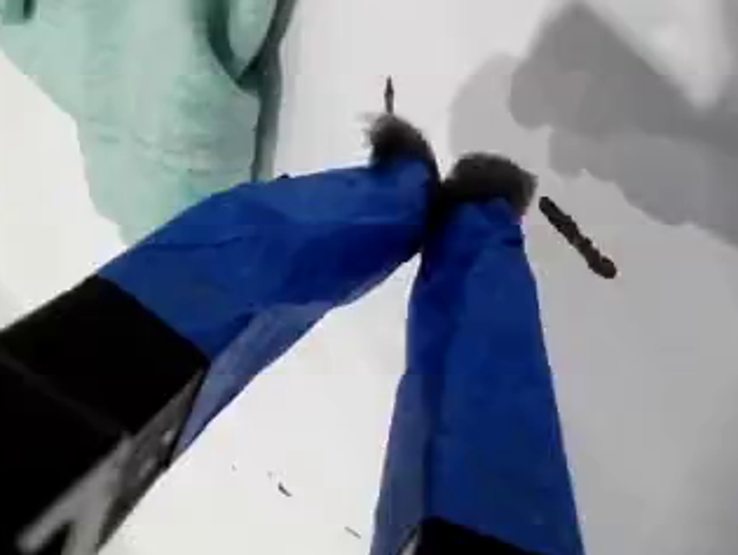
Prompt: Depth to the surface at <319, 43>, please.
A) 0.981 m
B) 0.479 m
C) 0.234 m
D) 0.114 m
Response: C

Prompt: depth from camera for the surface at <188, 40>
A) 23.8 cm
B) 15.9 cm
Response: A

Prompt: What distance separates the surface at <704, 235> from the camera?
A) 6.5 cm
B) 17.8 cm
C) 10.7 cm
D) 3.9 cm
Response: B

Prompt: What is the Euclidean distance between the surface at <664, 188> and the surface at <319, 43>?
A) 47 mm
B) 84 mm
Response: B

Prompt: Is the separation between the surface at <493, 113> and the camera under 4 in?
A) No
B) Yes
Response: A

